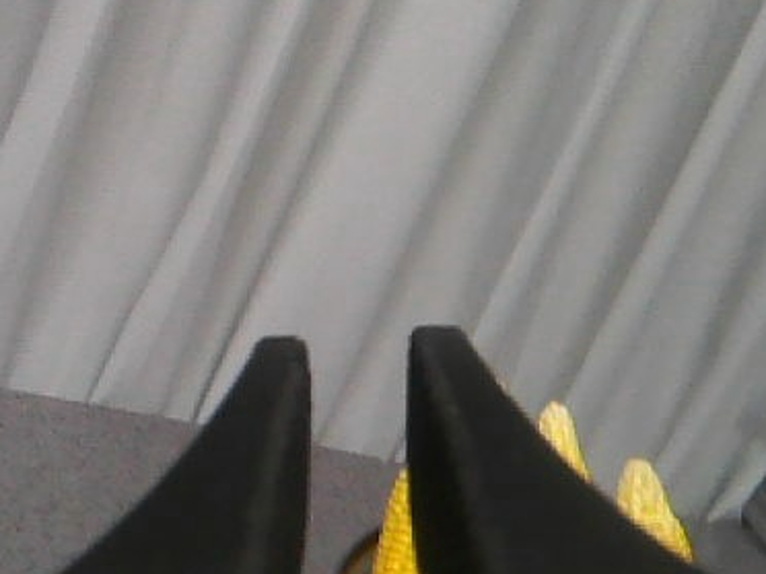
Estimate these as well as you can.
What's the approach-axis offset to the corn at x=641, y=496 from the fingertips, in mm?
297

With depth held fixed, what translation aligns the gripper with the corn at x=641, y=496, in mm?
right: 144 / down: 270

